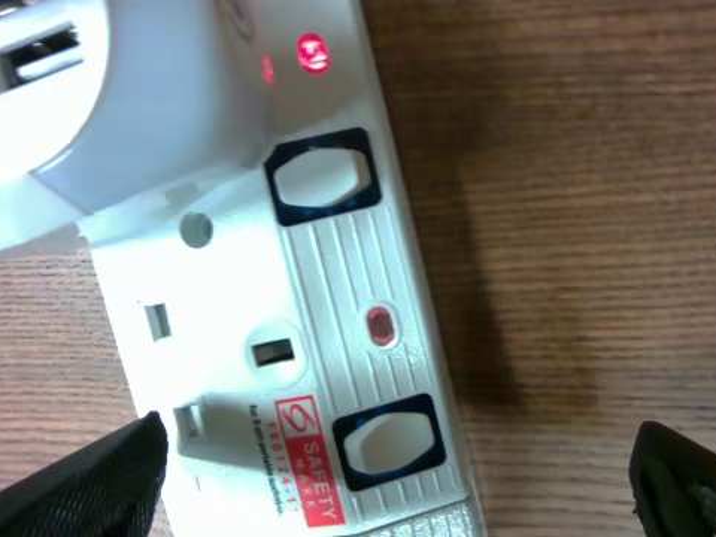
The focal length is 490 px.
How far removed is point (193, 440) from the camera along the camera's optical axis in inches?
4.07

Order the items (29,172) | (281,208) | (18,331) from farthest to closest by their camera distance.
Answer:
(18,331) > (281,208) > (29,172)

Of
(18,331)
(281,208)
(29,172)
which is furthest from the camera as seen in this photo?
(18,331)

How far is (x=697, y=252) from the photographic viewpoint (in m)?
0.096

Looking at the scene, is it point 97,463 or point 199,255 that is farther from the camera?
point 199,255

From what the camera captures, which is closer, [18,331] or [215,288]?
[215,288]

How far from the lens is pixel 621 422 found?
0.104 metres

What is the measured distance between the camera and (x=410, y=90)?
0.108 m

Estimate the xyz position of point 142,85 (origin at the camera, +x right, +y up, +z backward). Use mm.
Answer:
(-27, 23, -63)

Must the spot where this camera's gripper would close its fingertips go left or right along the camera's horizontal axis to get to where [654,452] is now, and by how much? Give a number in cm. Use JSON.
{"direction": "right", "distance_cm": 4.5}

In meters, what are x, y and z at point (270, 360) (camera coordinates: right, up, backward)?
(-0.017, -0.018, -0.097)

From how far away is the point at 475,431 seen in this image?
0.113m

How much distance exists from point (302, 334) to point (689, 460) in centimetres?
7.0

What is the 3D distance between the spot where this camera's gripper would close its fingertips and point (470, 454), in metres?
0.029

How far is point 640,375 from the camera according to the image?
10.2 centimetres

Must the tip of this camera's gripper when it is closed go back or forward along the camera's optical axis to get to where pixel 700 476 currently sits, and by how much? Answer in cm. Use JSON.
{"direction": "back", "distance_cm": 2.5}

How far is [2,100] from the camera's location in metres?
0.066

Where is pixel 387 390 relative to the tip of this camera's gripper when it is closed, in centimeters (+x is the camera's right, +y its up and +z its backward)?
(-0.2, 1.1, -0.1)

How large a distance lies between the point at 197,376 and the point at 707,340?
0.108m

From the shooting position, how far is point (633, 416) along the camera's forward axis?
0.103m

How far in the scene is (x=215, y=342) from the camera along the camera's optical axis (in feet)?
0.327

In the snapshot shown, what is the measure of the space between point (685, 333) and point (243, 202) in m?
0.096

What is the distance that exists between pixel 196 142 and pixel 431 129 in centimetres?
5.7

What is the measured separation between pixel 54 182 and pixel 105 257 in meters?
0.038

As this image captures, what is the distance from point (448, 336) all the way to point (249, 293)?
0.046m

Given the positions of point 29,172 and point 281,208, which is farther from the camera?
point 281,208

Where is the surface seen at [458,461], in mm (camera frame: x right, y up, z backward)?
(21, -39, -97)
